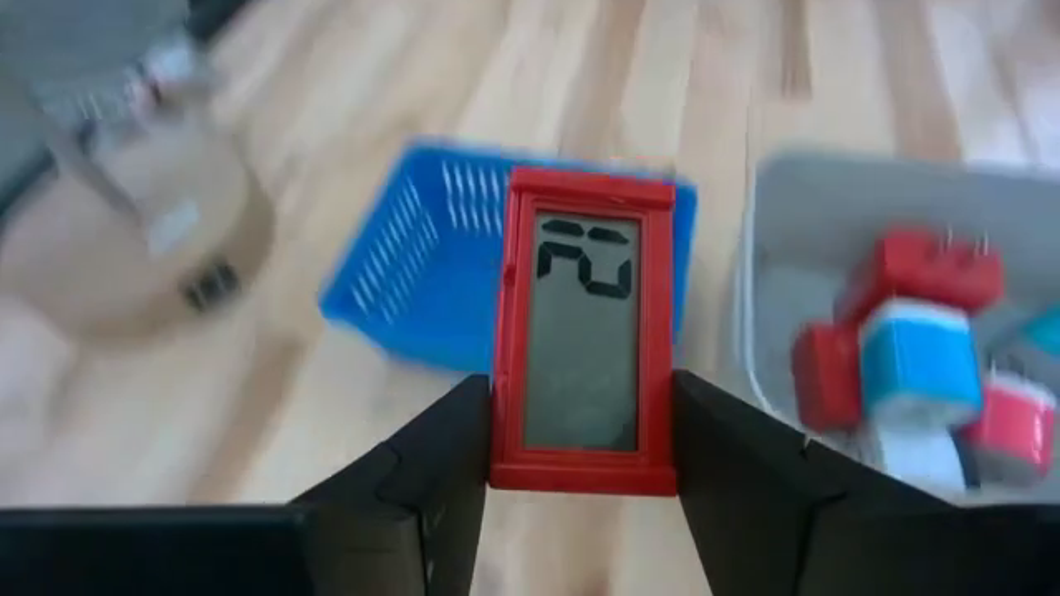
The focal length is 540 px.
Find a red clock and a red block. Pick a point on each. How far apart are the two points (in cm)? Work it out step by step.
Red clock: pixel (583, 366), depth ≈ 10.3 cm
Red block: pixel (825, 346), depth ≈ 23.9 cm
Gap across the image ≈ 12.1 cm
Depth gap = 23.9 - 10.3 = 13.6 cm
Distance = √(gap across the image² + depth gap²) = √(12.1² + 13.6²) = 18.2 cm
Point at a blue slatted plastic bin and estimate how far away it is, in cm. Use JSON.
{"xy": [414, 287], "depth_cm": 30.2}
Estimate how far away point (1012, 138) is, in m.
0.347
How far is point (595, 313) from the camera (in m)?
0.106
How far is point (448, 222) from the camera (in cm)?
32.0
